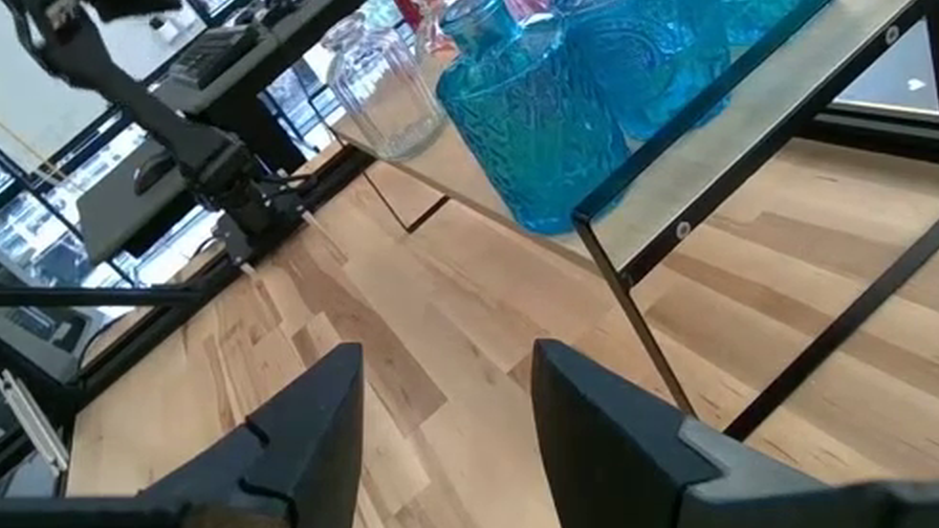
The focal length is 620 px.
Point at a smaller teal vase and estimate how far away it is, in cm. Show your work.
Pixel: (528, 113)
Endpoints: (467, 142), (588, 69)
Apparent size = √((588 − 467)² + (142 − 69)²) = 141 px
Real size ≈ 5.8 cm
Depth = focal length × real size ÷ apparent size = 620 × 5.8 ÷ 141 = 25.5 cm
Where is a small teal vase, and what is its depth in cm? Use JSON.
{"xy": [639, 12], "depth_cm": 24.7}
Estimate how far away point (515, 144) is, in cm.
26.5
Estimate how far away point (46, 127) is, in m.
2.995
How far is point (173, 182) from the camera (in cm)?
116.8
